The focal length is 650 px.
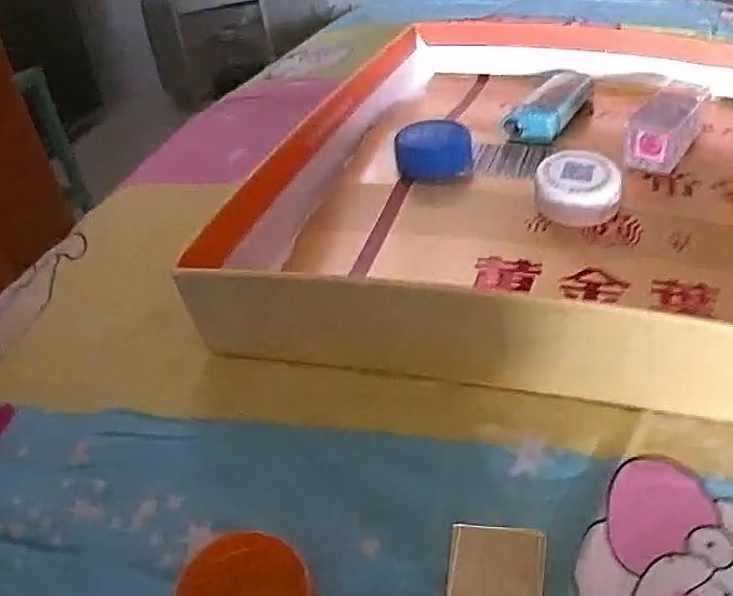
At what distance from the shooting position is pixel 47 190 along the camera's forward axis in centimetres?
29.2

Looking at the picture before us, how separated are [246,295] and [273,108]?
21.0cm

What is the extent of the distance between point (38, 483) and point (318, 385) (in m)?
0.09

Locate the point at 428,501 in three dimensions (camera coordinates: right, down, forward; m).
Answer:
(0.014, 0.047, 0.143)

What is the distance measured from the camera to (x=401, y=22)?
1.563 feet

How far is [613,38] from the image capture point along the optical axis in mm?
298

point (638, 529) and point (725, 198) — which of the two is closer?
point (638, 529)

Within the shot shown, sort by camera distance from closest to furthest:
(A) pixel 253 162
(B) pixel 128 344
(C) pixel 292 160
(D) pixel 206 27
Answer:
(B) pixel 128 344 → (C) pixel 292 160 → (A) pixel 253 162 → (D) pixel 206 27

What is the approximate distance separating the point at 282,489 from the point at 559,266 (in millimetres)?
109

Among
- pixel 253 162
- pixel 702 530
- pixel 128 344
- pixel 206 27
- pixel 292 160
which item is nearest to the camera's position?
pixel 702 530

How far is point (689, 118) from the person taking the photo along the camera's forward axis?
233 millimetres

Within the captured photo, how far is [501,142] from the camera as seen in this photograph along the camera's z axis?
0.855 ft

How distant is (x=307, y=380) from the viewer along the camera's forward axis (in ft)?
0.59

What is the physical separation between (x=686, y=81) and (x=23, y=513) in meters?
0.34

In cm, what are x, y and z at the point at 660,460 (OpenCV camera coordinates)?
(6.9, 3.7, 13.7)

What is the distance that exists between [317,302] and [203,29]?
2015mm

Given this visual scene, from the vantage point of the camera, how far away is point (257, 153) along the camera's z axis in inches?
12.10

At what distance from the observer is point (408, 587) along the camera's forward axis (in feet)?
0.42

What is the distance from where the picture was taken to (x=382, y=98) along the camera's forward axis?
0.30 metres

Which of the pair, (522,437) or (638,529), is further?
(522,437)

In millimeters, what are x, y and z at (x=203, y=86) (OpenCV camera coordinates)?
(-561, -728, 2059)

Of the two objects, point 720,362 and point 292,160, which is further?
point 292,160

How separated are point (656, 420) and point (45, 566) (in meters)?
0.17
